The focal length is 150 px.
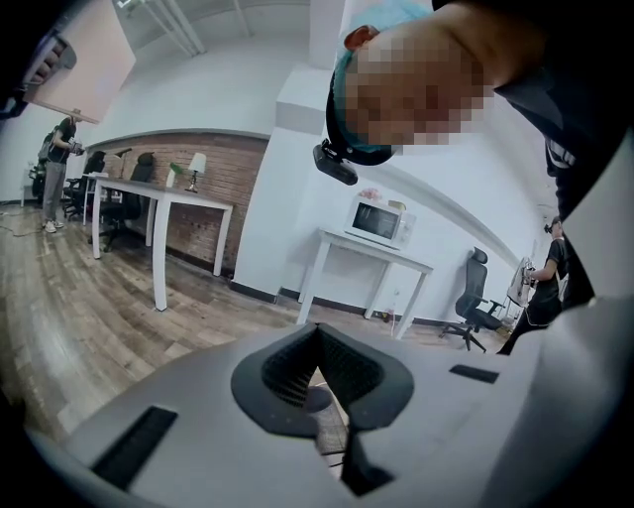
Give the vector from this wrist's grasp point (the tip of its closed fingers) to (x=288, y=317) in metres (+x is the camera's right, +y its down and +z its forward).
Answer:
(-0.231, 0.487, 1.067)

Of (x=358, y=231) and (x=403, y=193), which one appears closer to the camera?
(x=358, y=231)

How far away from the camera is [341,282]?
4.861 ft

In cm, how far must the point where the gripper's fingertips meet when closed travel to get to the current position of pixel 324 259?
74.7

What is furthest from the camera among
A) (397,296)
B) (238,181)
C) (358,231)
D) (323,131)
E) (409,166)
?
(397,296)

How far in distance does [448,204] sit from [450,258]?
650 millimetres

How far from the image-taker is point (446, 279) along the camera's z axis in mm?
1521

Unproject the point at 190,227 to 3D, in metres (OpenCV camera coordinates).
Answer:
(-1.394, -0.274, 1.376)

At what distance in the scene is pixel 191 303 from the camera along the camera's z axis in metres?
0.893

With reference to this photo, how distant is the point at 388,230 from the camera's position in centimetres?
90.5

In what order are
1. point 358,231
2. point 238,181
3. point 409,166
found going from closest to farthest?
point 358,231
point 409,166
point 238,181

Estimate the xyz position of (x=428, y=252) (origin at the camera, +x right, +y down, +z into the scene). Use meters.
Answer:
(1.270, 0.004, 1.452)

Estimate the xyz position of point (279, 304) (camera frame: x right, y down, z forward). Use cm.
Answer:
(-33.1, 48.1, 132.2)

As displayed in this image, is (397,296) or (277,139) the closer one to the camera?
(277,139)

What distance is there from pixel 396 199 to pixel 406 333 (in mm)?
1391

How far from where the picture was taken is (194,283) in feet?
3.721

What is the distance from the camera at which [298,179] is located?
44.43 inches

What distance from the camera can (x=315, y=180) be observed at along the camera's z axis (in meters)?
1.304

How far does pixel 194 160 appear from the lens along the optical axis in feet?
3.507

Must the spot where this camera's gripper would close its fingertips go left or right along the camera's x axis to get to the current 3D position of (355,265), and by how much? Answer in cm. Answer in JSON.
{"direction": "right", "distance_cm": 38.4}

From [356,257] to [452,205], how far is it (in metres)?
1.319

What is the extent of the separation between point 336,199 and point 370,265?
28.74 inches

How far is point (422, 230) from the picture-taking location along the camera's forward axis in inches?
55.54

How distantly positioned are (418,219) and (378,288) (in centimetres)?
84.5

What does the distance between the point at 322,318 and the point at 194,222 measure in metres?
1.678

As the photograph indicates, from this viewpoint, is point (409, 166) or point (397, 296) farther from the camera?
point (397, 296)

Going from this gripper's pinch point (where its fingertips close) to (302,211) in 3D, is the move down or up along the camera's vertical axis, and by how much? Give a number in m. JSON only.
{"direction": "up", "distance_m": 0.428}
